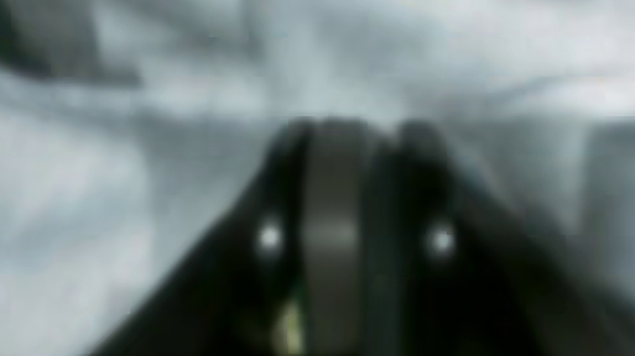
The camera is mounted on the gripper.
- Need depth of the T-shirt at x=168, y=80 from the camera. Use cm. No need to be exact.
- 17 centimeters
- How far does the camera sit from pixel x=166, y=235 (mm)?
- 170 millimeters
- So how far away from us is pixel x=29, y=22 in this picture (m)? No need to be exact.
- 0.17 meters
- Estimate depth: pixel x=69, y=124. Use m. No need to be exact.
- 0.17 meters
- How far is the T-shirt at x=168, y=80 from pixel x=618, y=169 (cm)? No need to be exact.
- 11 centimeters
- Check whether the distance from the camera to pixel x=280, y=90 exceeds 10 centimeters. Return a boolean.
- true
